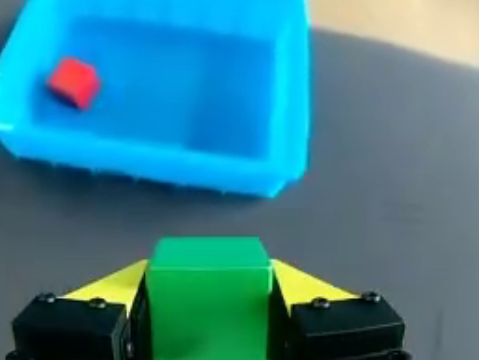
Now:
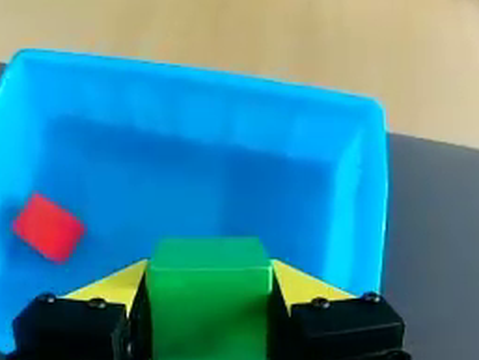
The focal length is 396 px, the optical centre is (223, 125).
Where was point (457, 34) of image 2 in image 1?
out of view
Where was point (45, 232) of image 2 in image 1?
[74, 85]
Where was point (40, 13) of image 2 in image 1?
out of view
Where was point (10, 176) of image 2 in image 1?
[42, 53]
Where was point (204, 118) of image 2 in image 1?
[186, 8]
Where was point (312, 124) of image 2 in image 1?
[260, 8]
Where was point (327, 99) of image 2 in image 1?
out of view
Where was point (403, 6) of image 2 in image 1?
out of view
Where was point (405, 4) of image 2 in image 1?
out of view
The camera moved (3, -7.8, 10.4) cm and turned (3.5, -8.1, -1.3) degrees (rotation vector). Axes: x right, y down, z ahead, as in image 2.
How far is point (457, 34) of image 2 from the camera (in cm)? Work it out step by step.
Match in image 1: out of view, so can't triangulate
Depth by eye ≈ 125.2 cm
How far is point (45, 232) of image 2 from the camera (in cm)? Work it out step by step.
Match in image 1: (74, 85)
Lens distortion: too large to triangulate
Depth by eye ≈ 20.9 cm
